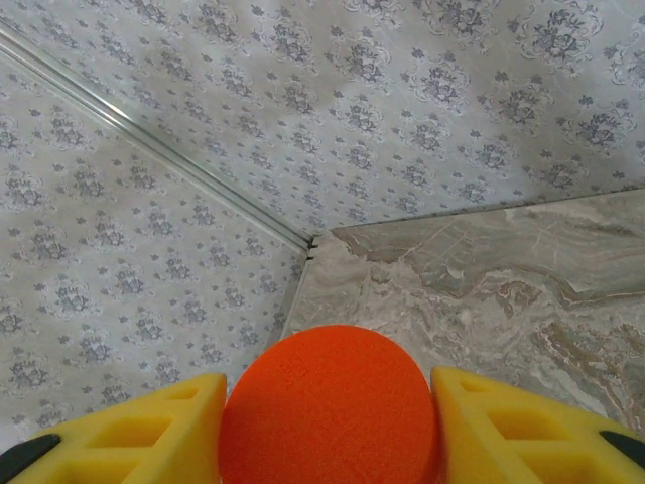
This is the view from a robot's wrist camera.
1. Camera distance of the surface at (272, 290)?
About 865 mm
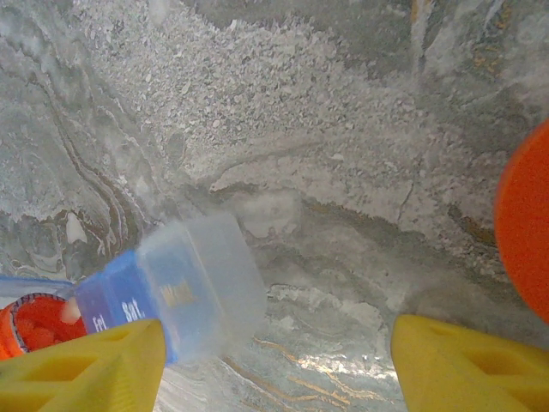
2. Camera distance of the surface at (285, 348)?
About 117 mm
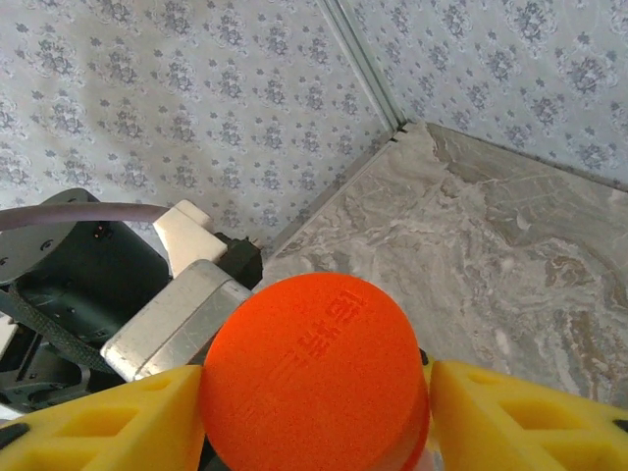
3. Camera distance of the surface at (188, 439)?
About 81 mm
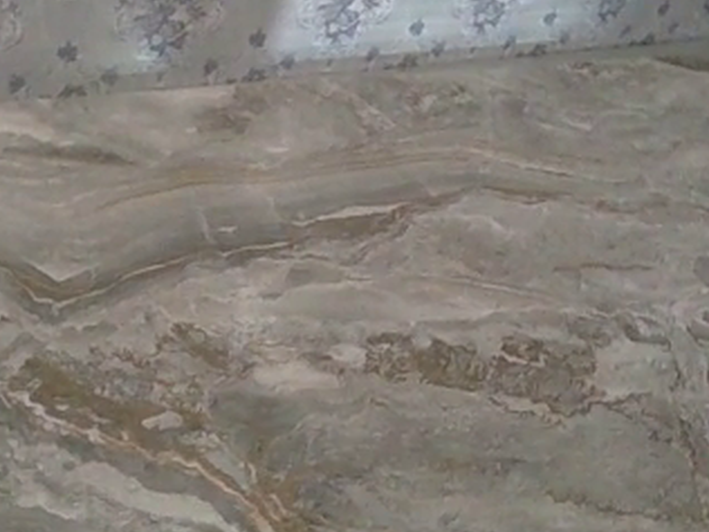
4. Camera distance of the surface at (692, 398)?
About 457 mm
